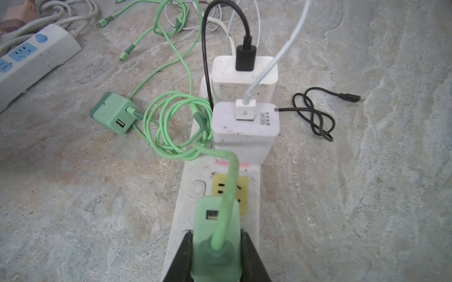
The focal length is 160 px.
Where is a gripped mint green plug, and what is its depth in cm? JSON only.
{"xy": [113, 108], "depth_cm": 20.1}
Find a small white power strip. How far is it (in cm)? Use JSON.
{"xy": [46, 51], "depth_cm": 26.2}
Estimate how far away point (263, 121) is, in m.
0.137
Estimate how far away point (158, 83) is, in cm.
25.6
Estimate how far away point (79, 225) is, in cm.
17.8
